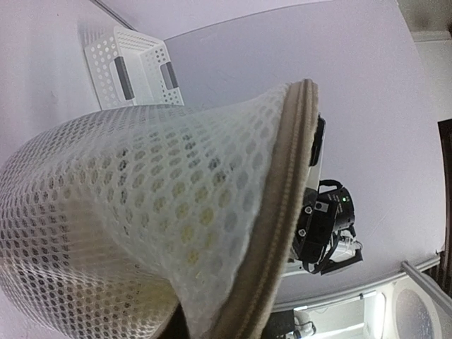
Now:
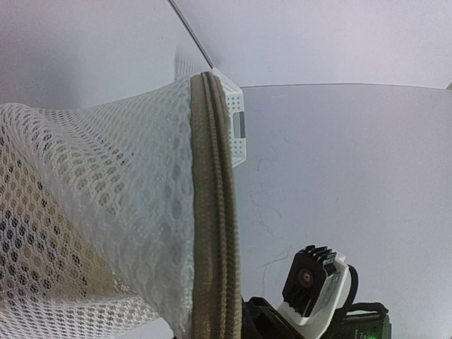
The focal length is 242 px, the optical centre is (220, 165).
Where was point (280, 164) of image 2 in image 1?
[222, 104]
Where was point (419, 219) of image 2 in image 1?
[381, 130]
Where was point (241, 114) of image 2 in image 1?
[168, 64]
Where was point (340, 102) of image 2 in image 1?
[272, 29]
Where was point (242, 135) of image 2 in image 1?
[175, 85]
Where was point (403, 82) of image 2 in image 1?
out of view
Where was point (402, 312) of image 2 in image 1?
[386, 226]
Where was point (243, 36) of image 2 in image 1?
out of view
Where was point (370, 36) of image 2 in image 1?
out of view
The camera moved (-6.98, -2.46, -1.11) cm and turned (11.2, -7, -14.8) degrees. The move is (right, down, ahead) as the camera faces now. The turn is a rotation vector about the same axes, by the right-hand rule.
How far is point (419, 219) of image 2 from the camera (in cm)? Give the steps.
Match in image 1: (381, 130)
Lens distortion: too large to triangulate
Estimated depth: about 63.5 cm
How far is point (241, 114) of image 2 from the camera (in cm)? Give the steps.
Match in image 1: (168, 64)
Lens distortion: too large to triangulate
Estimated depth: about 70.4 cm
